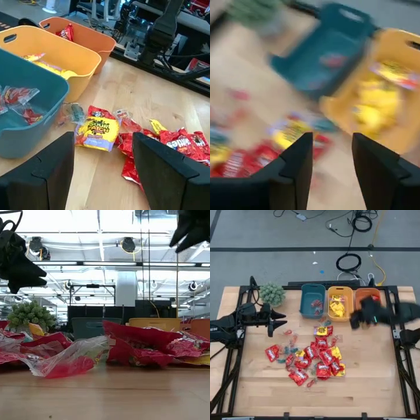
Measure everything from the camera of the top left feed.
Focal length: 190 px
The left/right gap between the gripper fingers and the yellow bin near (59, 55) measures 8.7 cm left.
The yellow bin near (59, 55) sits 46.8 cm from the camera.
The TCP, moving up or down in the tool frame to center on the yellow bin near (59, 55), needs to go 1.5 cm up.
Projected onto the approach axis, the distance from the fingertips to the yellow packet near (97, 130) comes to 19.5 cm.
